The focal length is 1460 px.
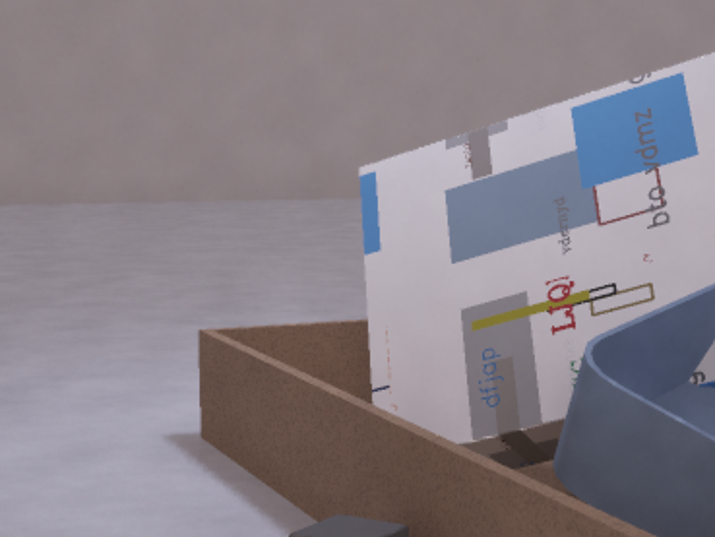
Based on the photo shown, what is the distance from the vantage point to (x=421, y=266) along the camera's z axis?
0.85m

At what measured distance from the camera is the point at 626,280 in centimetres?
77.9

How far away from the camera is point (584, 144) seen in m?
0.83

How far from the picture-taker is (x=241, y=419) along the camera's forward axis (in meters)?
0.92

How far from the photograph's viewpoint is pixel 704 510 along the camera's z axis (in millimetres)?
583

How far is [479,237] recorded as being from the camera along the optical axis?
836 mm

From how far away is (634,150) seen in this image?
81.4 centimetres
